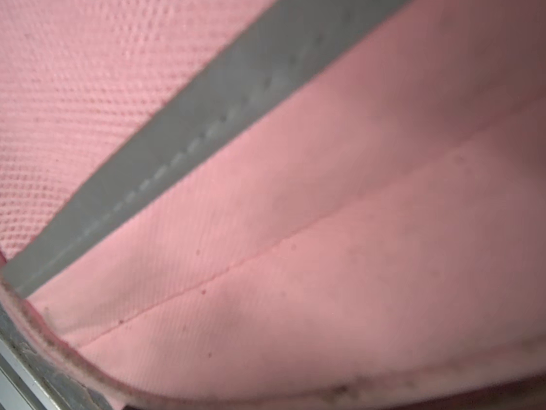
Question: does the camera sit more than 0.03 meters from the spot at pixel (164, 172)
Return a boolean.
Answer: True

